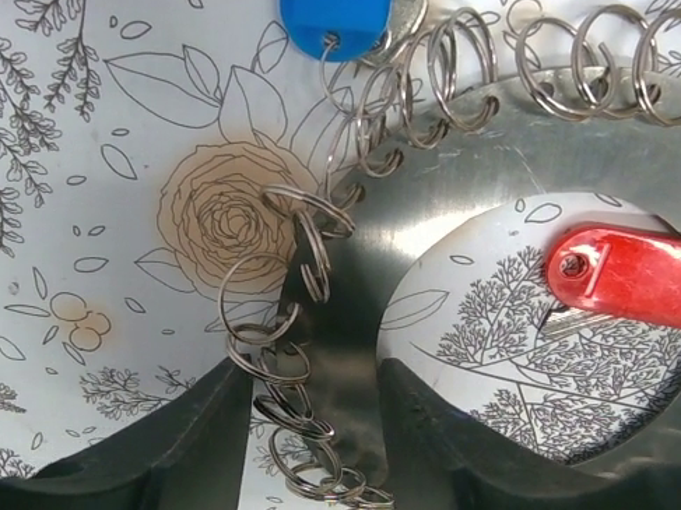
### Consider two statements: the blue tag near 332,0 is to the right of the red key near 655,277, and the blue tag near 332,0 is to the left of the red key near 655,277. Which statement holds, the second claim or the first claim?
the second claim

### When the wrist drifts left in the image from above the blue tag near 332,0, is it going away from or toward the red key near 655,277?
away from

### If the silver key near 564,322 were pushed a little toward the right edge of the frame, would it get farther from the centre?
yes

